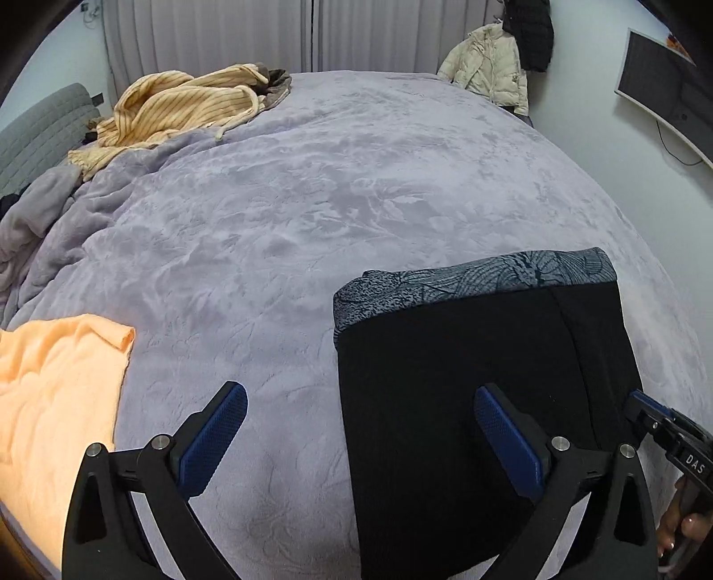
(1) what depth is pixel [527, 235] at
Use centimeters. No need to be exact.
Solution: 29 cm
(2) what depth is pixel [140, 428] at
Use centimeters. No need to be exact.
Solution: 16 cm
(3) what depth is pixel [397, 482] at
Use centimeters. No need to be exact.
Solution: 12 cm
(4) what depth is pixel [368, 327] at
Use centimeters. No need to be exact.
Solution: 17 cm
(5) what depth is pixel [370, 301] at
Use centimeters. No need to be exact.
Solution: 18 cm
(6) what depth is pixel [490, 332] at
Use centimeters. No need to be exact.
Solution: 16 cm
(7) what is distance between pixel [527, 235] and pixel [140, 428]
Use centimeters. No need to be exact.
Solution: 46 cm
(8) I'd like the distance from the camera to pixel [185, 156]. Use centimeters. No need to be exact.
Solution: 43 cm
